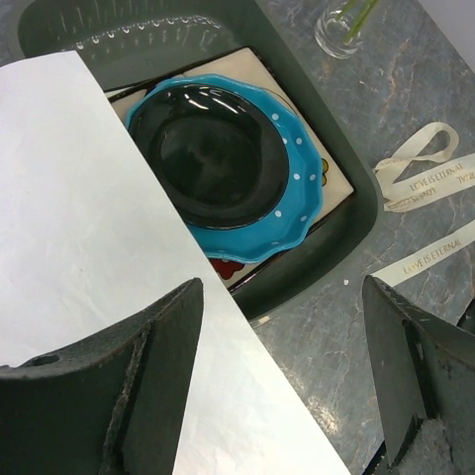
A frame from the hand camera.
(1) Depth reading at the white paper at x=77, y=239?
1: 12 inches
2: 8 inches
Solution: 1
(2) From the fingertips, how far forward (along the gripper axis) is the dark green tray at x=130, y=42?
1: 8 inches
2: 5 inches
3: 22 inches
4: 14 inches
Solution: 4
(3) Is the white paper to the gripper's left or to its right?
1: left
2: right
Solution: 1
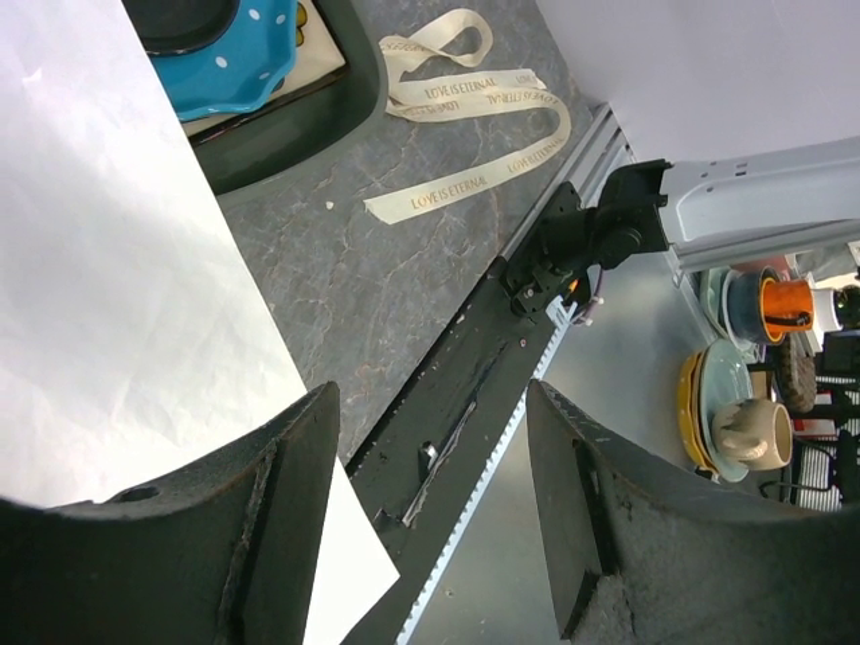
(4) Depth reading at the dark green tray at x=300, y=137?
1: 15 inches
2: 9 inches
Solution: 1
(5) Is the dark green tray to the gripper's left or to its right?
1: right
2: left
Solution: 2
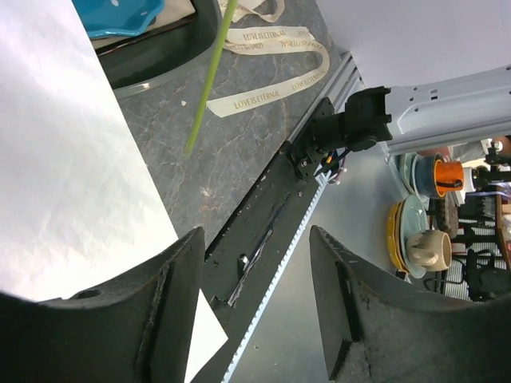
(6) Depth reading at the dark green tray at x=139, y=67?
1: 51 inches
2: 13 inches
3: 26 inches
Solution: 2
(7) Is the dark green tray to the gripper's left or to its right?
1: right
2: left
Solution: 2
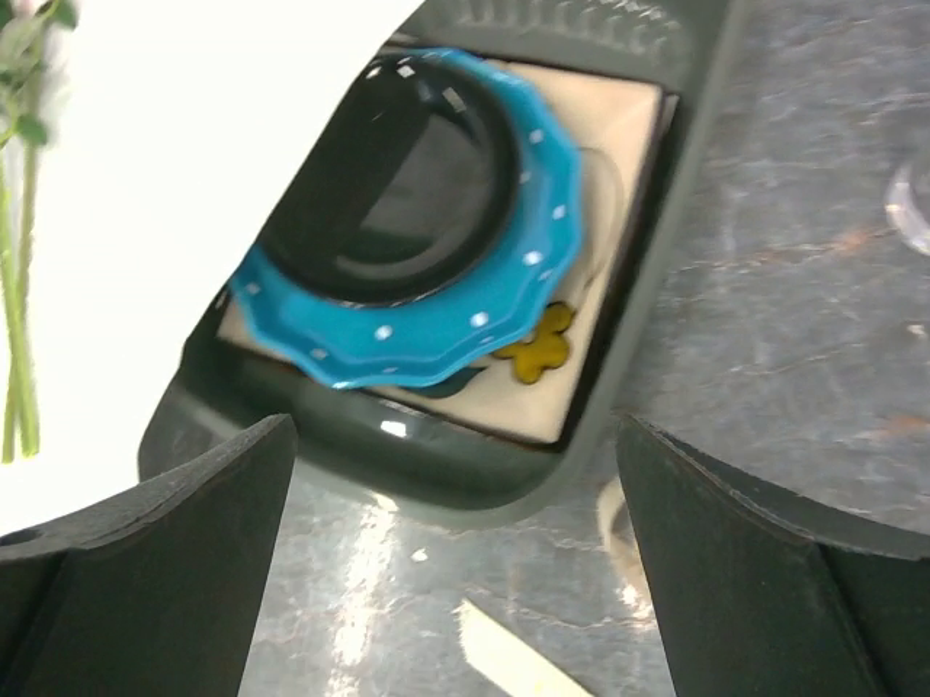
(8) Depth reading at the dark green tray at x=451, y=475?
1: 12 inches
2: 7 inches
Solution: 1
(9) Is the white paper at x=189, y=109 to the gripper's left or to its right?
1: left
2: right
Solution: 1
